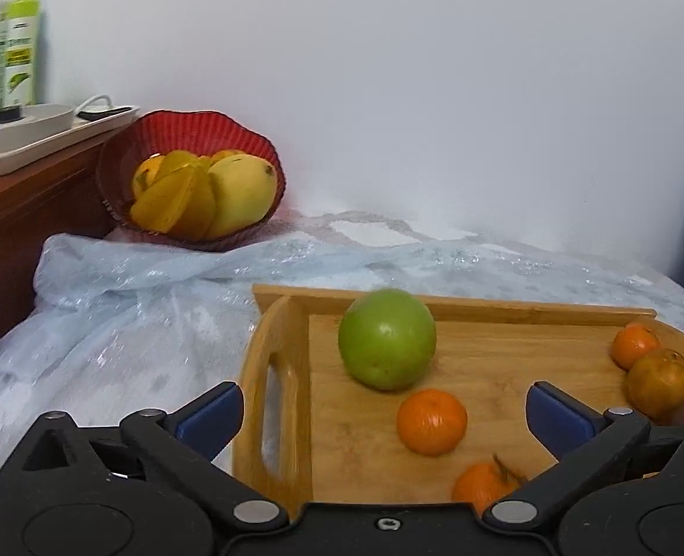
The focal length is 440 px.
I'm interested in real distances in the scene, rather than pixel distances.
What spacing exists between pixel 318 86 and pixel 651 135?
1.755 ft

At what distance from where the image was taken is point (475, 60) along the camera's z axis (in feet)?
1.751

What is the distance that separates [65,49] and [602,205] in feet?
2.970

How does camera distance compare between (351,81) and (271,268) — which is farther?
(351,81)

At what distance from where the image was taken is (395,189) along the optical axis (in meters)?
0.628

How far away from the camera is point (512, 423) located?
0.247m

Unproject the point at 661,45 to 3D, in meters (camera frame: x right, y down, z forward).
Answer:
(0.495, -0.376, 0.486)

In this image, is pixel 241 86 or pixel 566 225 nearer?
pixel 241 86

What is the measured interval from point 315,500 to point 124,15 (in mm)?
657

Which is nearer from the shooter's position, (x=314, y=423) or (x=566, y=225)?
(x=314, y=423)

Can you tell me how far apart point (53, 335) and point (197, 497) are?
0.289m

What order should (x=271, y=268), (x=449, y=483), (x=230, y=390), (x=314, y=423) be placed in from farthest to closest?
1. (x=271, y=268)
2. (x=314, y=423)
3. (x=449, y=483)
4. (x=230, y=390)

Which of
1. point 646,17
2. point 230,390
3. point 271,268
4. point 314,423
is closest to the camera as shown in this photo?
point 230,390

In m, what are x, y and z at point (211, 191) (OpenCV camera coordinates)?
(-0.126, -0.082, 0.404)

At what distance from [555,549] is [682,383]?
0.894ft

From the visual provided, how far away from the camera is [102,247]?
33.0 cm

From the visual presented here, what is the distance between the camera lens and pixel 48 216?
360 mm

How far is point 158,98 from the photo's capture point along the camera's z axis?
0.564m

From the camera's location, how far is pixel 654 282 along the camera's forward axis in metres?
0.552

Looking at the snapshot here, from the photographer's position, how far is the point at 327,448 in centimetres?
22.3

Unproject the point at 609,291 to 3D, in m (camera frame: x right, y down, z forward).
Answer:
(0.328, 0.017, 0.471)

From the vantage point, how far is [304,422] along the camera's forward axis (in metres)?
0.233

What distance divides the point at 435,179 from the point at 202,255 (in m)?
0.378
